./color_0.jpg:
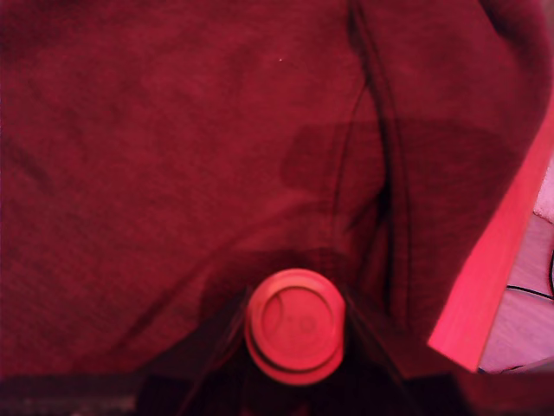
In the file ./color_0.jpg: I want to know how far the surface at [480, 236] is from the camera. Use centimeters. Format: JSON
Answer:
{"value_cm": 15.8}
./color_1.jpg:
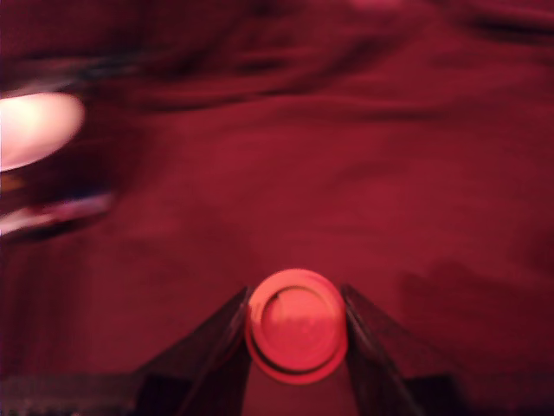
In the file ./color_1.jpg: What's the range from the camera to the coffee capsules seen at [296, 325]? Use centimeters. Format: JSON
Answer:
{"value_cm": 11.0}
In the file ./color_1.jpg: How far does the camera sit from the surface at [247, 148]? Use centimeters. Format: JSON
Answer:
{"value_cm": 33.4}
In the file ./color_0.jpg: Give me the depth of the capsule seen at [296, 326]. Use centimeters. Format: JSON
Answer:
{"value_cm": 10.9}
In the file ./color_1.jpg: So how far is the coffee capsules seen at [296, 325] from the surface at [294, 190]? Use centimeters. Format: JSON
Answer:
{"value_cm": 19.4}
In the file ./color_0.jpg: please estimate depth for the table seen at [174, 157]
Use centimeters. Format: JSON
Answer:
{"value_cm": 16.4}
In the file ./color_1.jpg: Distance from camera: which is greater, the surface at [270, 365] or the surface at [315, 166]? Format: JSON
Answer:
{"value": "surface at [315, 166]"}
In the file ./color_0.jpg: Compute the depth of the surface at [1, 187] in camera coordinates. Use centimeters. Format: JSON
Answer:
{"value_cm": 14.9}
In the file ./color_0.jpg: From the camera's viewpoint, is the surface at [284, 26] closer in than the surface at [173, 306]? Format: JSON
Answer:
{"value": false}
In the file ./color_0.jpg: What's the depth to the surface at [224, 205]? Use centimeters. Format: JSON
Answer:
{"value_cm": 15.6}
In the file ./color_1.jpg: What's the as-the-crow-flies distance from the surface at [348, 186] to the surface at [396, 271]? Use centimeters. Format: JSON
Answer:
{"value_cm": 7.5}
